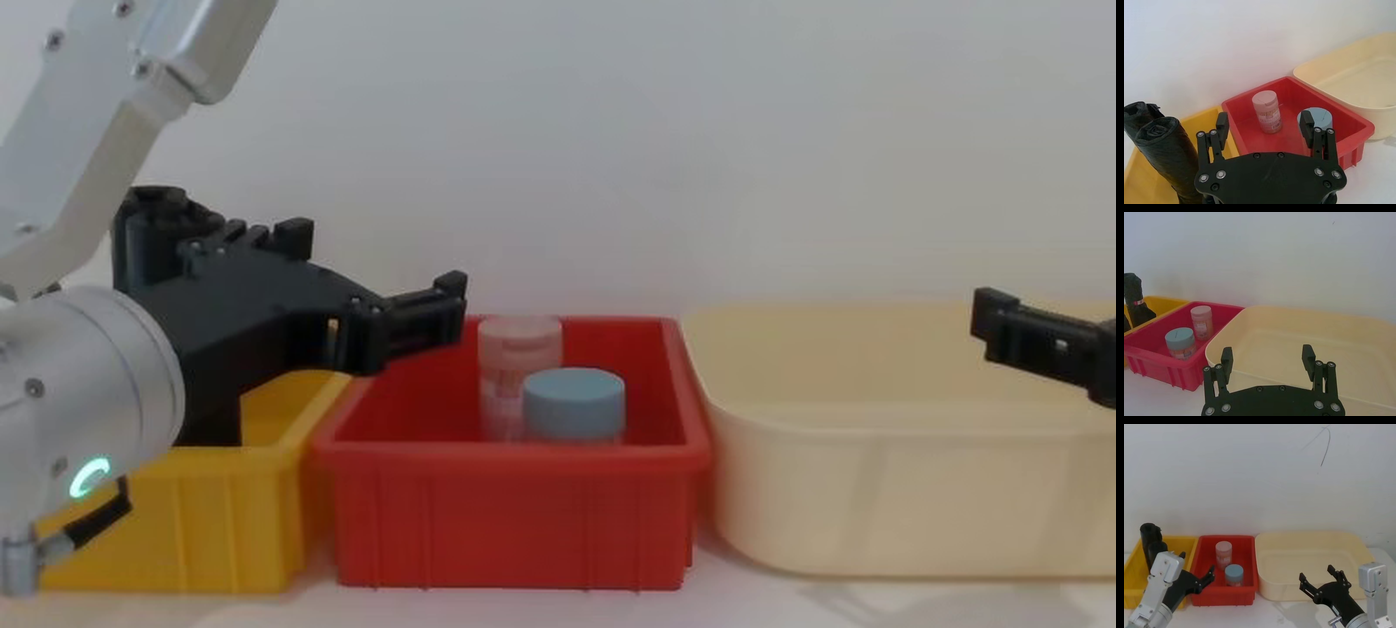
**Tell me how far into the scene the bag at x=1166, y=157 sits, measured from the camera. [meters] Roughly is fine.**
0.16 metres

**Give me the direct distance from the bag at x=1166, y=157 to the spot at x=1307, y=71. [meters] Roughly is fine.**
0.41 metres

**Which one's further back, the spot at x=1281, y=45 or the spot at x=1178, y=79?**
The spot at x=1281, y=45

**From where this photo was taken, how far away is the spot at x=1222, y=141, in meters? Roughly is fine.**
0.15 metres

